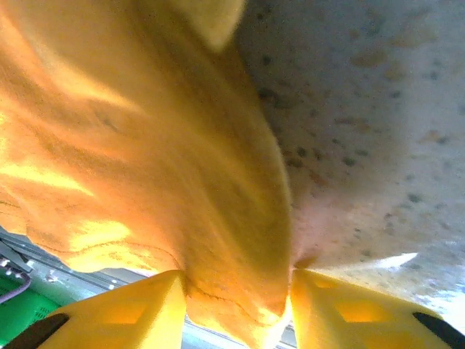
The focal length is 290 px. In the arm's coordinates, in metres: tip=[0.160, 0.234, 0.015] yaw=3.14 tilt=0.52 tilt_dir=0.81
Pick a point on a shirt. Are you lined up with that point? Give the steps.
Shirt: at (145, 145)
Going straight down, the gripper lands at: (237, 283)
Gap right in the image ≈ -0.023 m
Gap up in the image ≈ 0.050 m
Image right, in the arm's axes = (cos(yaw), sin(yaw)) = (cos(3.14), sin(3.14)) = (-1.000, 0.002)
Image up, in the arm's axes = (-sin(yaw), cos(yaw)) = (-0.002, -1.000)
Move = gap right · image right + gap up · image up = -0.023 · (-1.000, 0.002) + 0.050 · (-0.002, -1.000) = (0.023, -0.050) m
Goal = tip + move = (0.160, 0.234) + (0.023, -0.050) = (0.183, 0.184) m
Length of the move = √(0.023² + (-0.050)²) = 0.055 m
Lined up (within 0.02 m)? 0.055 ≥ 0.02, so no
